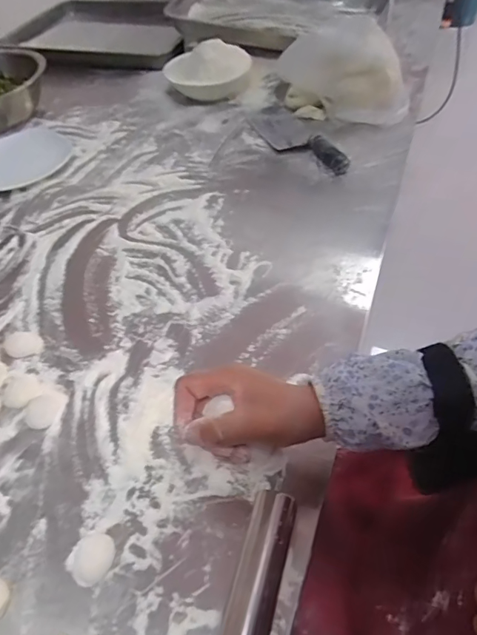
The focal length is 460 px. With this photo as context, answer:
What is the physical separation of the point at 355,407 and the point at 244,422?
8.2cm

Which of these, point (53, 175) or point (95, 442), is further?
point (53, 175)

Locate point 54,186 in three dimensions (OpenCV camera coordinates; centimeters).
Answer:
(-30.1, -21.5, 74.9)

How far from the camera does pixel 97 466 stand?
44.1cm

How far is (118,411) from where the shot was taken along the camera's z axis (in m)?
0.479

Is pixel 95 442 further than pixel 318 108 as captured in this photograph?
No

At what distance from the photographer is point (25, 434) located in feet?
1.539

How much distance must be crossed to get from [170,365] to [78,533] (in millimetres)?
188

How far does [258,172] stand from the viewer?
727 mm

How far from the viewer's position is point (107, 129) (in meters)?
0.853

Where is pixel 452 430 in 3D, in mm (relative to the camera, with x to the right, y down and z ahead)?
(164, 86, 351)

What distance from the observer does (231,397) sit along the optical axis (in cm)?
34.5

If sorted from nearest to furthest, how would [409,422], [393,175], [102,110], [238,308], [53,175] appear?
[409,422] < [238,308] < [393,175] < [53,175] < [102,110]

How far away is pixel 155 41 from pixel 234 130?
0.362 meters

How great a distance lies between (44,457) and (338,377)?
0.986 ft

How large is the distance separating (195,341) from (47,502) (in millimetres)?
219

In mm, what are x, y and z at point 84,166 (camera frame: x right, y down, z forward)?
(-261, -255, 774)

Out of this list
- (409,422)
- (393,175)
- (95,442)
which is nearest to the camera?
(409,422)

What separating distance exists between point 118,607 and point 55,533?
0.284 feet

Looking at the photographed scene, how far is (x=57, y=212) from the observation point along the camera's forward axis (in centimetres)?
70.1

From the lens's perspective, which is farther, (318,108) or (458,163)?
(458,163)

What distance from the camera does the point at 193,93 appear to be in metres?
0.858

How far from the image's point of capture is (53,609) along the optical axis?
1.203ft
